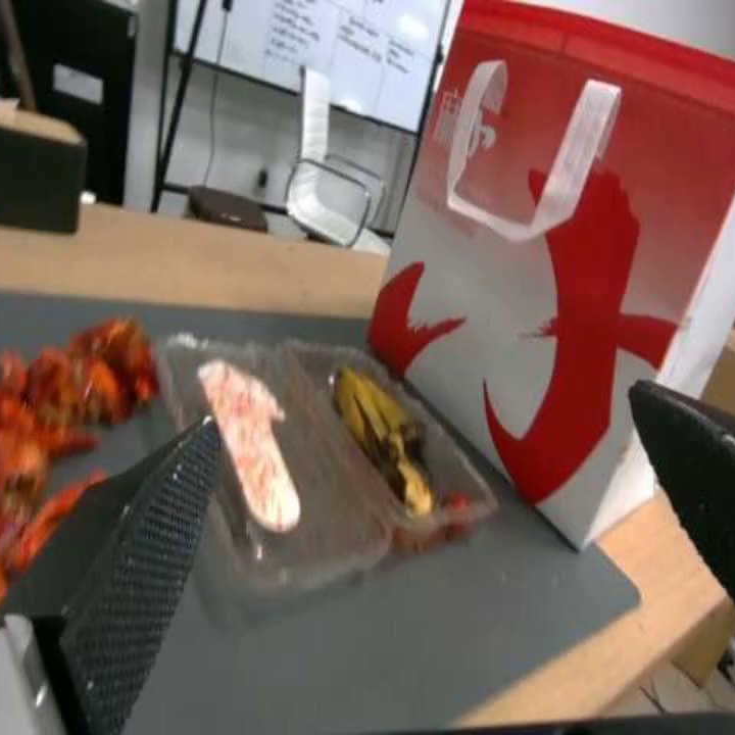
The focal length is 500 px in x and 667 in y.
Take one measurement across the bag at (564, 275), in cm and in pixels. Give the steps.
Real span ≈ 29.9 cm
Edge pixels: (400, 224), (709, 320)
Span in pixels = √((709 - 400)² + (320 - 224)²) = 324 px
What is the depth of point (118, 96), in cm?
231.0
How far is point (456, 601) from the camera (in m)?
0.32
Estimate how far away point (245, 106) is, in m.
2.64
